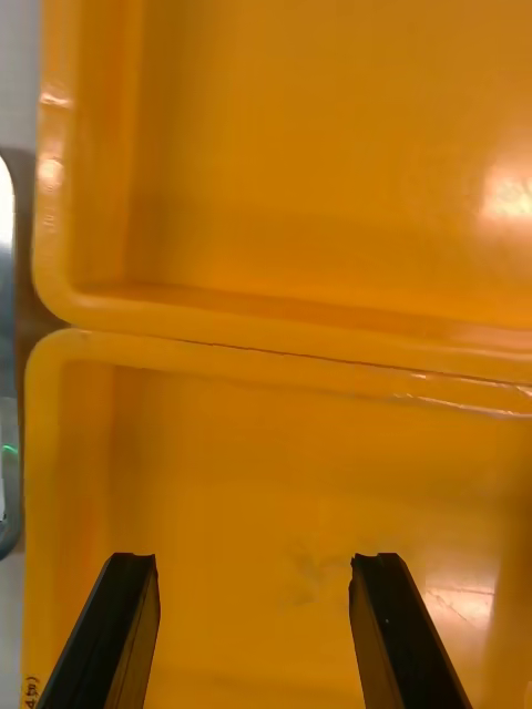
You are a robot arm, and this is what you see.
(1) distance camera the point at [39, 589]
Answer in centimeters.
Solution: 22.5
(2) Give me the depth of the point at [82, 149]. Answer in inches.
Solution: 7.6
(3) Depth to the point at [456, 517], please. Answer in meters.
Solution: 0.279
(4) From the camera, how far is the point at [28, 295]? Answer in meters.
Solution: 0.260
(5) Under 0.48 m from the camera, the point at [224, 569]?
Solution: yes
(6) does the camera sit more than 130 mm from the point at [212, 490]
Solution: yes
